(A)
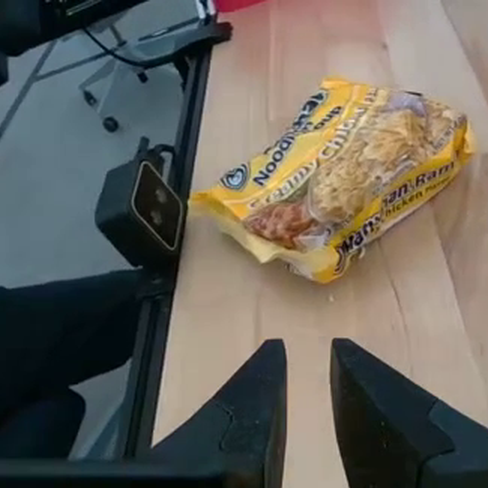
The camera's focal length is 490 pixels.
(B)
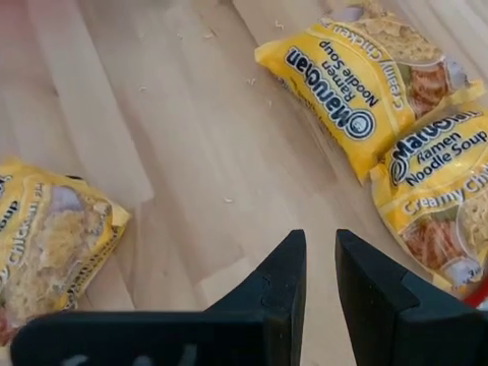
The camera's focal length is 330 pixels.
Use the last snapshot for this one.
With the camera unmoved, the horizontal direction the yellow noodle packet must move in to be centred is left.
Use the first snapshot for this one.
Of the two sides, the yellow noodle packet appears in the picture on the right.
